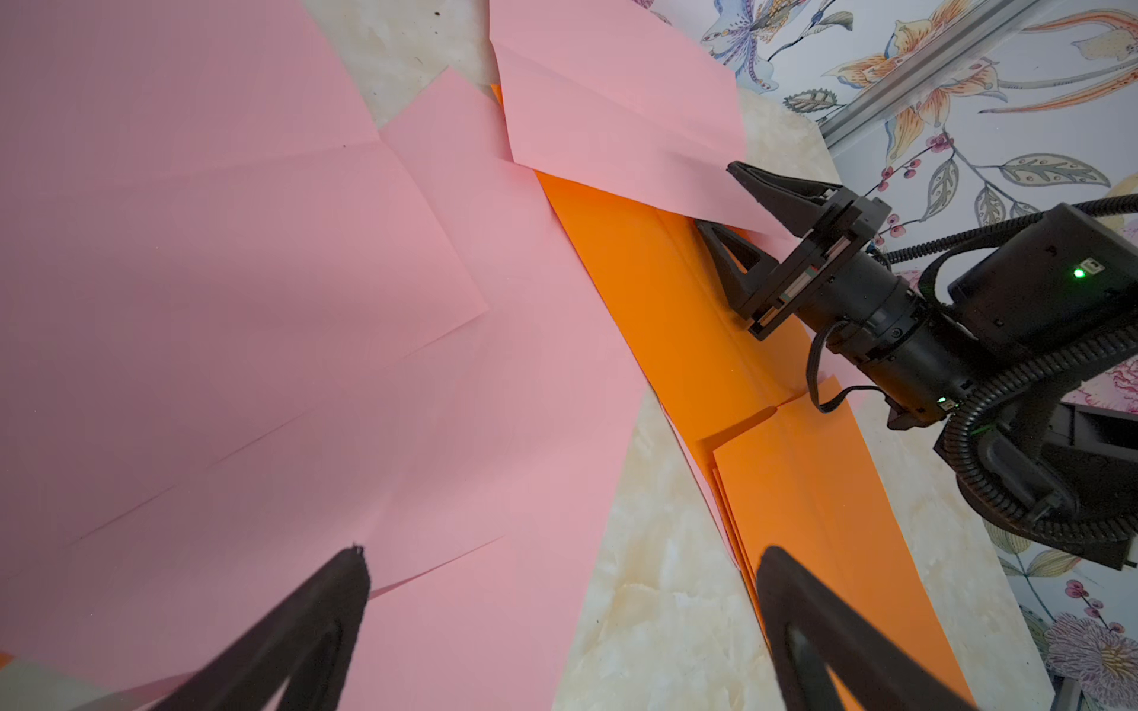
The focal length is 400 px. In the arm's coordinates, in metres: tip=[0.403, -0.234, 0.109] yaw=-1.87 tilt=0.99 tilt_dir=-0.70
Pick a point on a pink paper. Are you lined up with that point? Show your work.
Pink paper: pixel (622, 107)
Where the gripper would land if lowered vertically: (451, 554)
Gap right in the picture ≈ 0.107 m
Gap up in the picture ≈ 0.315 m
Picture right, in the arm's axes = (cos(yaw), sin(yaw)) = (cos(-1.87), sin(-1.87)) = (-0.295, -0.956)
Picture up, in the arm's axes = (-sin(yaw), cos(yaw)) = (0.956, -0.295)
Move = gap right · picture right + gap up · picture up = 0.107 · (-0.295, -0.956) + 0.315 · (0.956, -0.295) = (0.270, -0.195) m
New position = tip + move = (0.403, -0.234) + (0.270, -0.195) = (0.673, -0.429) m
Length of the move = √(0.270² + (-0.195)²) = 0.333 m
Lined up (within 0.02 m)? 0.333 ≥ 0.02, so no
